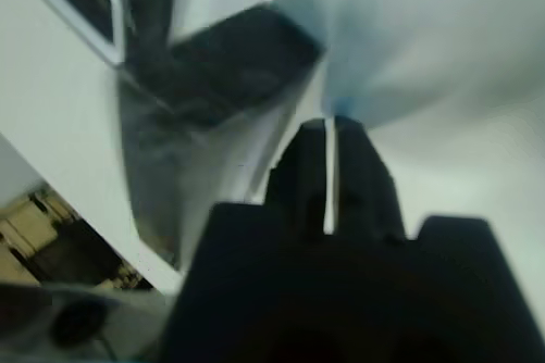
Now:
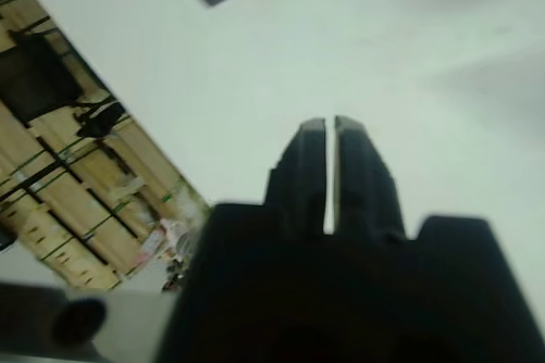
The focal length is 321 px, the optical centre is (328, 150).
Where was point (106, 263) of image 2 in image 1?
out of view
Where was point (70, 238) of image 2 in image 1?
out of view
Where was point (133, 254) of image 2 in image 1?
out of view
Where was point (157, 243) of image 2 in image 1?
out of view
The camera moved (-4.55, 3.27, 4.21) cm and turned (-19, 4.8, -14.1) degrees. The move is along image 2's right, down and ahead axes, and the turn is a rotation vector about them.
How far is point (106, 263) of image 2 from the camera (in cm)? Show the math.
In image 1: out of view, so can't triangulate
Depth ≈ 256.8 cm
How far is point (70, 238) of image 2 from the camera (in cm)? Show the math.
In image 1: out of view, so can't triangulate
Depth ≈ 242.9 cm
